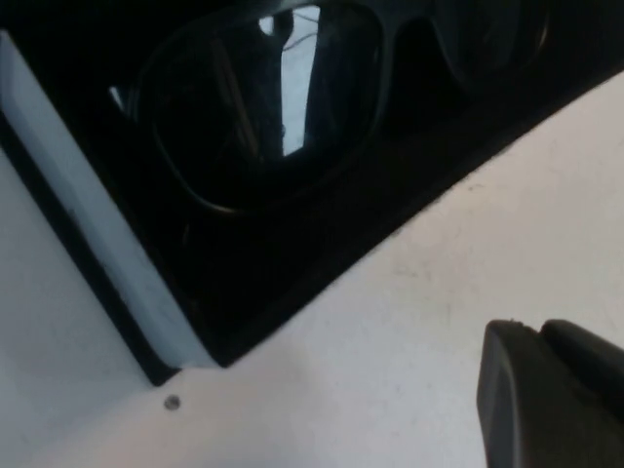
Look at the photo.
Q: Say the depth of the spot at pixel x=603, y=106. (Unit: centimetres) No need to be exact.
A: 19
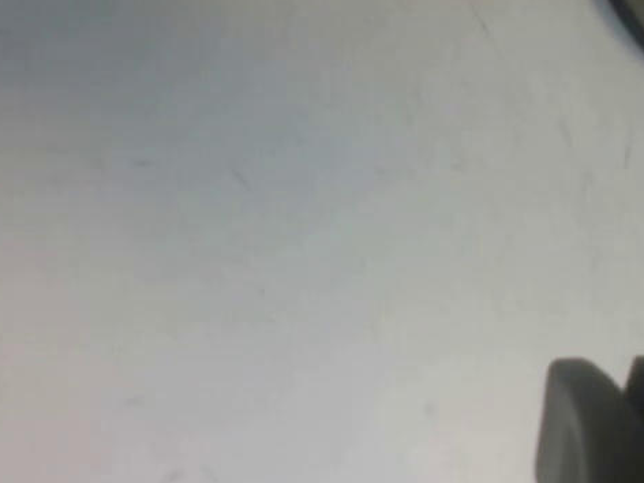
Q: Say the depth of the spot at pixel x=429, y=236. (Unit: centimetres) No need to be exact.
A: 25
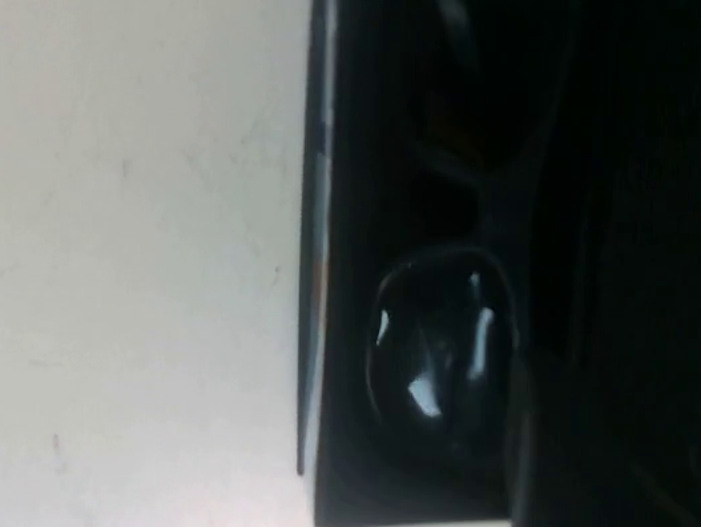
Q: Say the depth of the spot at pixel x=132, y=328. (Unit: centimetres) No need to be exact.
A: 22
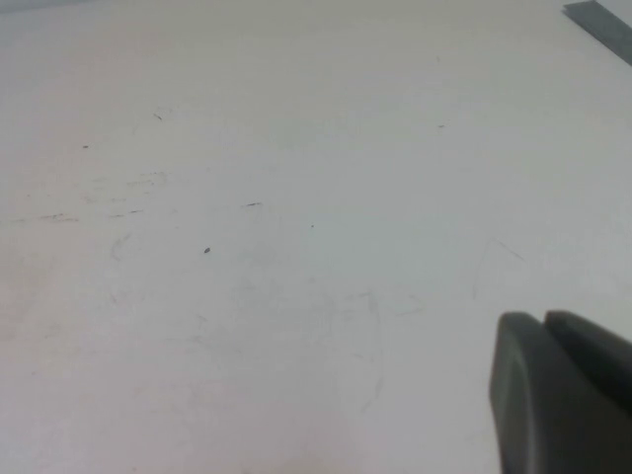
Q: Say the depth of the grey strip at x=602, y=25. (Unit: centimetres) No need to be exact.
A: 56
